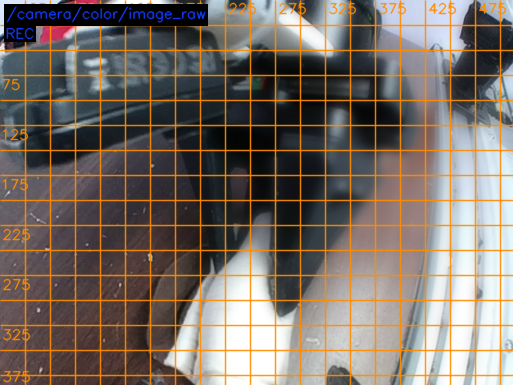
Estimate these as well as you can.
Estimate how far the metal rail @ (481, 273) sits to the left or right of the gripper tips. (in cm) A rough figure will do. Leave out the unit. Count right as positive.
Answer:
18
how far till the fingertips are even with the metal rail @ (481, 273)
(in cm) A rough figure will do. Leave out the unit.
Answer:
9
